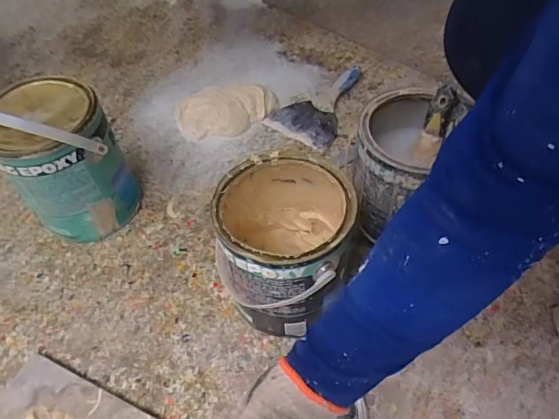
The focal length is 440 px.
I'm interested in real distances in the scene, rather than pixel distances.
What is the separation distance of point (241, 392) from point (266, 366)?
4.5cm

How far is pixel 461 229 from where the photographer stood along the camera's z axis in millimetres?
306

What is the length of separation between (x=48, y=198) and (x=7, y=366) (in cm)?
23.8

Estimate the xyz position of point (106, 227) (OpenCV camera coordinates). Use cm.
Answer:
(-27.8, 3.0, 71.7)

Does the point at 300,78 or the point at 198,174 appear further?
the point at 300,78

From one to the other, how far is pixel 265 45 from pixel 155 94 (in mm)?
284

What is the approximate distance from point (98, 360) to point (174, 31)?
2.761 ft

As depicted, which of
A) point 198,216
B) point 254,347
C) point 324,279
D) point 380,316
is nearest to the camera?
point 380,316

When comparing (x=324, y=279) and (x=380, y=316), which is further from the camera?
(x=324, y=279)

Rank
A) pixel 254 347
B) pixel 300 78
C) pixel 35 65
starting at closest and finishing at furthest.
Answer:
1. pixel 254 347
2. pixel 300 78
3. pixel 35 65

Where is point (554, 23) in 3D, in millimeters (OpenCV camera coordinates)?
(154, -103, 252)

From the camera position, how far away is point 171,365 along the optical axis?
0.584 meters

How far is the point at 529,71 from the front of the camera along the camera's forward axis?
26.2 centimetres

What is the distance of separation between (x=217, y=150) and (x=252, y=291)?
15.37 inches

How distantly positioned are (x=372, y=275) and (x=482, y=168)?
0.109 meters

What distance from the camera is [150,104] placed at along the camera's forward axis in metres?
0.944

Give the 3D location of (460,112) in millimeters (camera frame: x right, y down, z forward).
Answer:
(232, -122, 569)

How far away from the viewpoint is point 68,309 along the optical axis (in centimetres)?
64.8

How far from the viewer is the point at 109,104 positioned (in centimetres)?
94.4

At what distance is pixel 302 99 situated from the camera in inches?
36.09

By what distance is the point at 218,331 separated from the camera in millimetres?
609

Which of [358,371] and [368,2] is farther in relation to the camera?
[368,2]

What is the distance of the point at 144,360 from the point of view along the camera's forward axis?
590 mm
